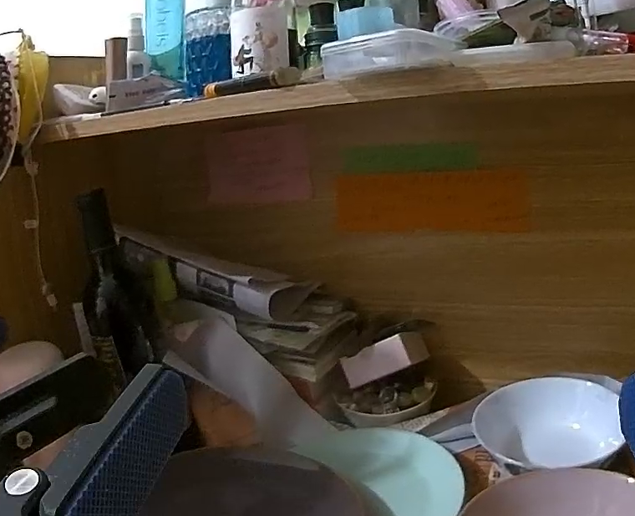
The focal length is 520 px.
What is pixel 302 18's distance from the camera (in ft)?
1.274

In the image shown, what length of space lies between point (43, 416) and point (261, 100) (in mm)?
252

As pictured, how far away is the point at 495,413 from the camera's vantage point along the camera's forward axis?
17.90 inches

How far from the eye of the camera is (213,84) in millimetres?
353

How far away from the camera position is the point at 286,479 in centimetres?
41.8

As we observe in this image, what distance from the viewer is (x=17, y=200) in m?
0.466

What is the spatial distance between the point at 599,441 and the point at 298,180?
0.416m

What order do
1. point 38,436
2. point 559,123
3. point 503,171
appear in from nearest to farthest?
1. point 38,436
2. point 559,123
3. point 503,171

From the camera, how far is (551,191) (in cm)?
44.9

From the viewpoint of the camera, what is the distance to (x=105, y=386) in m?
0.144

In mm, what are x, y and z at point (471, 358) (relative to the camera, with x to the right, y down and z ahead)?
(165, 111, 534)

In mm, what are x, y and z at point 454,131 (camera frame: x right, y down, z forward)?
(132, -123, 478)

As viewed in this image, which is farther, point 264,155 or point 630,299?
point 264,155

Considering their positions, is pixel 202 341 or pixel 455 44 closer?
pixel 455 44

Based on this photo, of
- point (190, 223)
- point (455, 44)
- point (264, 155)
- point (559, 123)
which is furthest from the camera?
point (190, 223)

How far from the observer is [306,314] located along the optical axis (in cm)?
53.2

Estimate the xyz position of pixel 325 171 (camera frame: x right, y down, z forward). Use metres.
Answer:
(0.008, -0.094, 0.559)

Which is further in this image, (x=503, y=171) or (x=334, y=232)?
(x=334, y=232)

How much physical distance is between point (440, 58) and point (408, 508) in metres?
0.344

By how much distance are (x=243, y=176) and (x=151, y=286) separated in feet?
0.595

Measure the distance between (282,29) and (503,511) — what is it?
0.386 metres

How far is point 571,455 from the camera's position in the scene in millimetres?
405

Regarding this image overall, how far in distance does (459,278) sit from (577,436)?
0.666 ft
